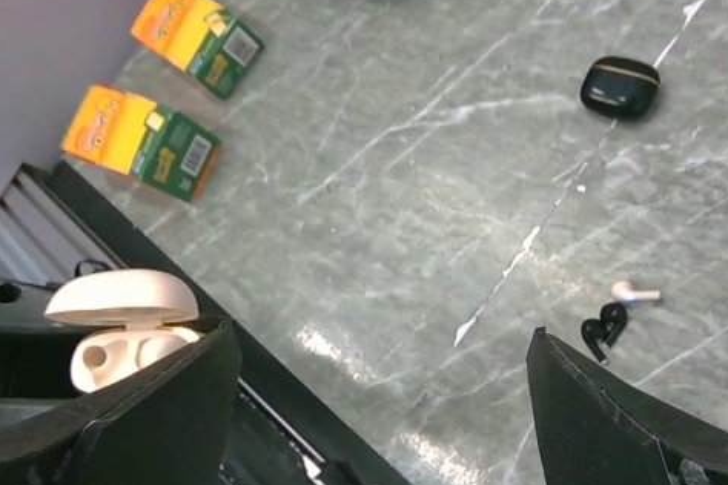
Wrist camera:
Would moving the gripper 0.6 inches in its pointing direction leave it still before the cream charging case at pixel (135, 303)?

yep

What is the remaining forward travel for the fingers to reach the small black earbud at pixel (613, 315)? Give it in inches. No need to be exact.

That'd be 6 inches.

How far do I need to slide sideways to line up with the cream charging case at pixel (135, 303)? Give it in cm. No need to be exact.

It comes to 7 centimeters left.

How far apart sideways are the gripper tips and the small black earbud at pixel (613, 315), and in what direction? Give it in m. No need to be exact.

I'd say 0.15 meters right.

